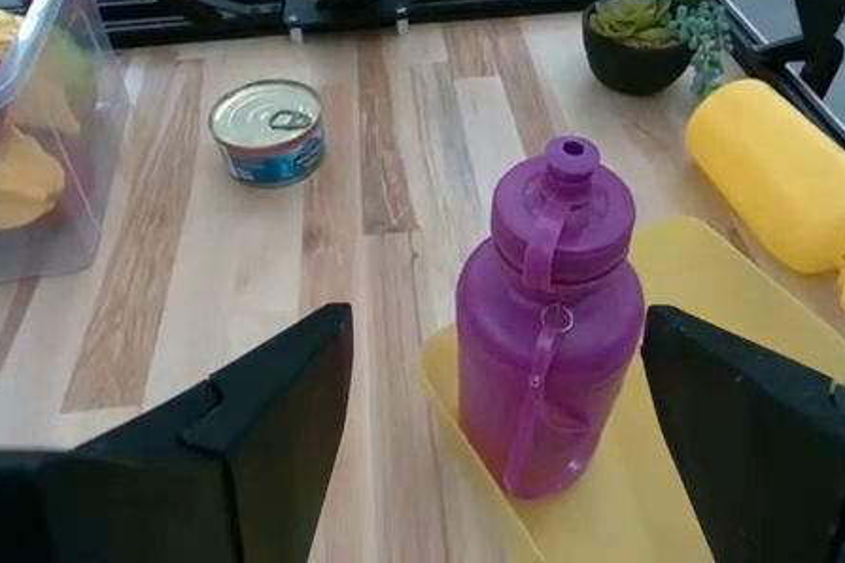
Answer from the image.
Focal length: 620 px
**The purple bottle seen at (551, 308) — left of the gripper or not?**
Nope

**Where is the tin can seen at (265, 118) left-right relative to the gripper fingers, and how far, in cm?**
14.5 centimetres to the left or so.

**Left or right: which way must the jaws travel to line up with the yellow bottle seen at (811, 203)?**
Right for the yellow bottle seen at (811, 203).

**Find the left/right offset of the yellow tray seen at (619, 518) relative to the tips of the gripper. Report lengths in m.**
I'd say 0.079 metres to the right.

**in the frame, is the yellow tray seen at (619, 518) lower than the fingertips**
Yep.

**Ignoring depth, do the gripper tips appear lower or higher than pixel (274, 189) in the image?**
In the image, the gripper tips appear lower than pixel (274, 189).

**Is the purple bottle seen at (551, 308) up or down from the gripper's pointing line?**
For pointing at the purple bottle seen at (551, 308), the required vertical shift in the end effector's frame is down.

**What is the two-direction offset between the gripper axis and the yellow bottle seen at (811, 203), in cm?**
The in-plane displacement from the gripper axis to the yellow bottle seen at (811, 203) amounts to 21.7 centimetres to the right and 6.3 centimetres down.

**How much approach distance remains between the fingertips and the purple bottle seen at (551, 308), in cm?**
9.3 centimetres forward.

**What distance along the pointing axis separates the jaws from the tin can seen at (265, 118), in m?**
The tin can seen at (265, 118) is 0.372 metres ahead.

